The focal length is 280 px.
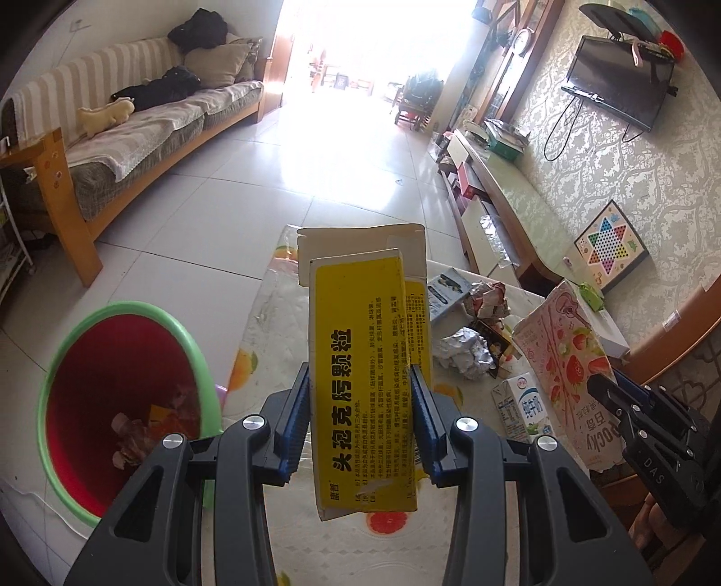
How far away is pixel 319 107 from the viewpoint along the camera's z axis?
8.195ft

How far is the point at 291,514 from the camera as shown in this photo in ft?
0.629

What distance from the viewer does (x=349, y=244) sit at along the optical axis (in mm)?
145

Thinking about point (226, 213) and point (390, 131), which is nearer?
point (226, 213)

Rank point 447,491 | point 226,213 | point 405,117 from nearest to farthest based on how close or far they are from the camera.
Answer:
point 447,491
point 226,213
point 405,117

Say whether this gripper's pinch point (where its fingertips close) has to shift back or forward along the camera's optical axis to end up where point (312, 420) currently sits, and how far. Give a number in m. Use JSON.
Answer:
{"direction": "back", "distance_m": 0.031}

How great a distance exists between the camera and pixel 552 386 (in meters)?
0.192

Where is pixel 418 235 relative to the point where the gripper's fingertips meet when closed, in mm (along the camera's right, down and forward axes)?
(31, -71, 14)

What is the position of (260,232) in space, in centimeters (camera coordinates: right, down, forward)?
(-40.2, -28.5, 103.4)

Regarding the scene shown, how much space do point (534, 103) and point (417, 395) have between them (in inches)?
86.63

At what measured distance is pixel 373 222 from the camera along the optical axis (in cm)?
128.8

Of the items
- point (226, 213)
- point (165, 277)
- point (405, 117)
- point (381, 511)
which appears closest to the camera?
point (381, 511)

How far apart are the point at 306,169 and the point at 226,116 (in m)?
0.654

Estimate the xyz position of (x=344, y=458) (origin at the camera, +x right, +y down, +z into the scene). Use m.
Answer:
(-0.006, 0.060, 0.095)

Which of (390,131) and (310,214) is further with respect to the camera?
(390,131)

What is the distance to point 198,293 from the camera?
0.790 metres

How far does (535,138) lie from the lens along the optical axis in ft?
4.253

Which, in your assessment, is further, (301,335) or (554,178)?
(554,178)

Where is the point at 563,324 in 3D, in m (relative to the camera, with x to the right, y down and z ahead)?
(0.167, 0.018, 0.184)

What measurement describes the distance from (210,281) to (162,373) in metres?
0.605

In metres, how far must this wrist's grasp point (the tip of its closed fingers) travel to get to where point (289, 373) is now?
0.172

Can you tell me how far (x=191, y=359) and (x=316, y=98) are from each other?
375.9 centimetres

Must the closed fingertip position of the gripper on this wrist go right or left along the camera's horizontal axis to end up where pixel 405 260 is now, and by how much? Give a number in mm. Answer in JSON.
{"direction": "right", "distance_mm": 24}

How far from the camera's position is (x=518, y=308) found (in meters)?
0.460

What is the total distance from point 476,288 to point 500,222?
88.6 cm

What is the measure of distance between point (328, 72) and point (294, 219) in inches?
165.13

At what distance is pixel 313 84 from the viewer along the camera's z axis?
9.650ft
